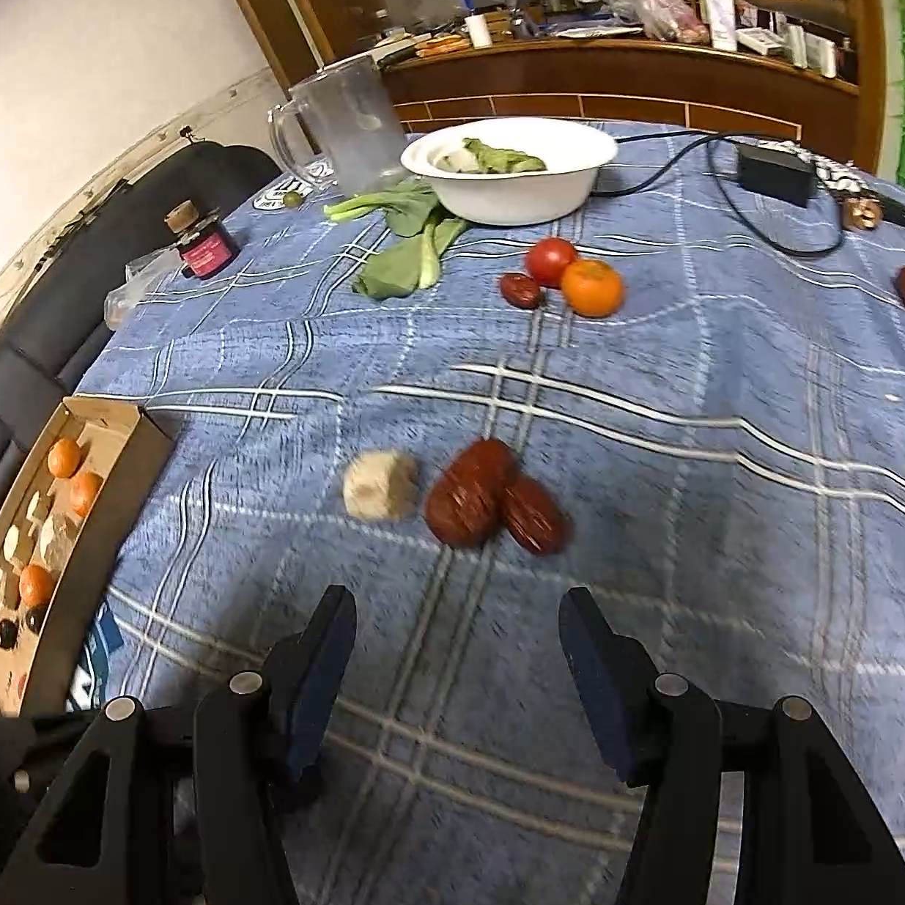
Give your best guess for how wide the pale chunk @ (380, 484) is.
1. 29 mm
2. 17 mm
1
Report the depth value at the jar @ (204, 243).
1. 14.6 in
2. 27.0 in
1
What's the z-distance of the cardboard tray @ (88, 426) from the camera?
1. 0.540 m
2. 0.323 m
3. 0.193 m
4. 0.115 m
2
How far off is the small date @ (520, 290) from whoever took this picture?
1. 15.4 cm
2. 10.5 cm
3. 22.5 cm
3
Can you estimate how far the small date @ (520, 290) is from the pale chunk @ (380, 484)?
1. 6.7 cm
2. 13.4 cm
2
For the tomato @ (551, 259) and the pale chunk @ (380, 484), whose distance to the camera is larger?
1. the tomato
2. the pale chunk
1
